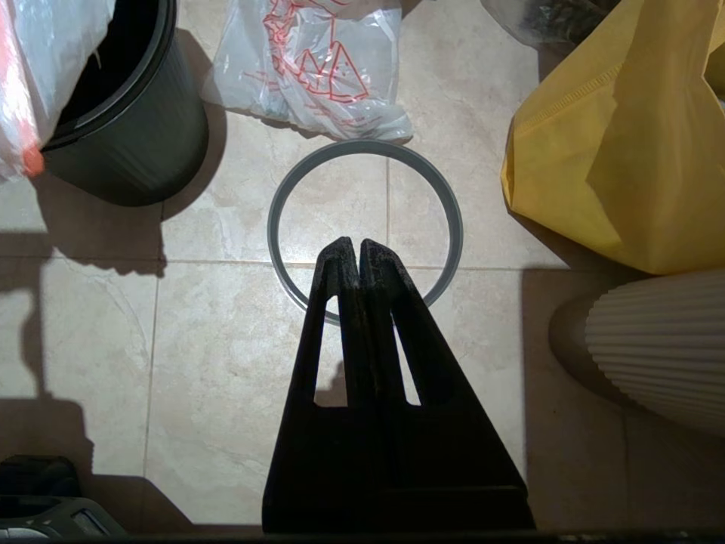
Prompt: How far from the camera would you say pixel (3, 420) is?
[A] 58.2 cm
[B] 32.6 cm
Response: A

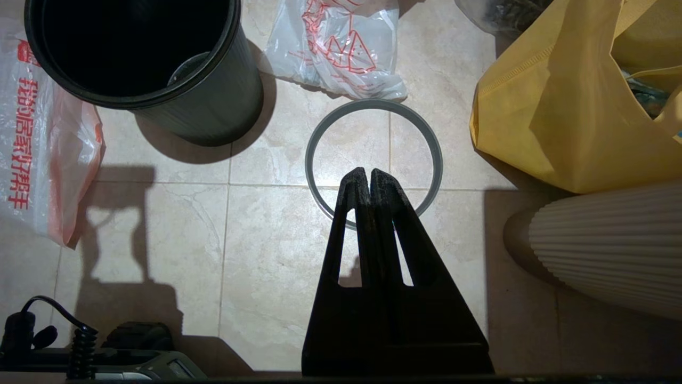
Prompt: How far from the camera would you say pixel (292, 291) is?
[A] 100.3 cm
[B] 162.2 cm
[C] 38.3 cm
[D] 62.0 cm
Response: D

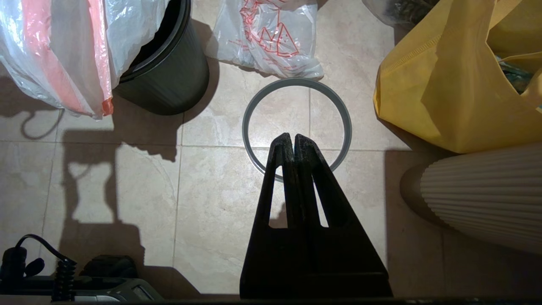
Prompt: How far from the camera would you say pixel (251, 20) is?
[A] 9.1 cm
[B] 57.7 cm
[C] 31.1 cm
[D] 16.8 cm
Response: B

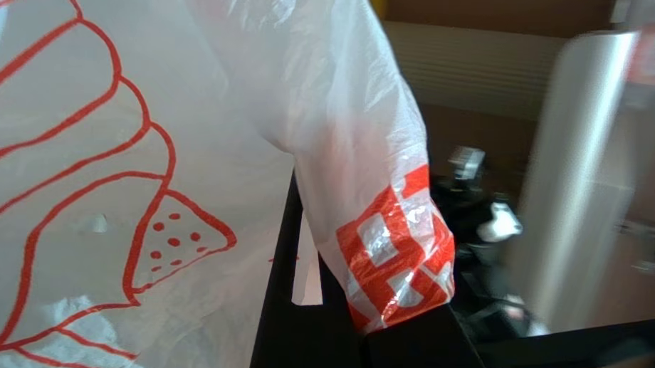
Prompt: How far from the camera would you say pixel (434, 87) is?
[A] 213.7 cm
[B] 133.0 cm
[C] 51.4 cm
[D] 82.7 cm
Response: D

